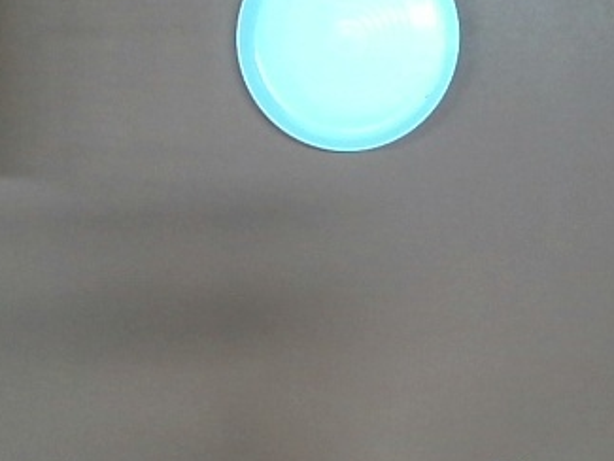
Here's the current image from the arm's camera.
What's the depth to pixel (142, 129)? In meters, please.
About 0.643 meters
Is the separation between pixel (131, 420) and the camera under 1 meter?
Yes
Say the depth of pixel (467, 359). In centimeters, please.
About 66.8 centimeters
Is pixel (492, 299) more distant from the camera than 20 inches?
Yes
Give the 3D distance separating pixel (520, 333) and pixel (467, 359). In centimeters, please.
About 5.3 centimeters
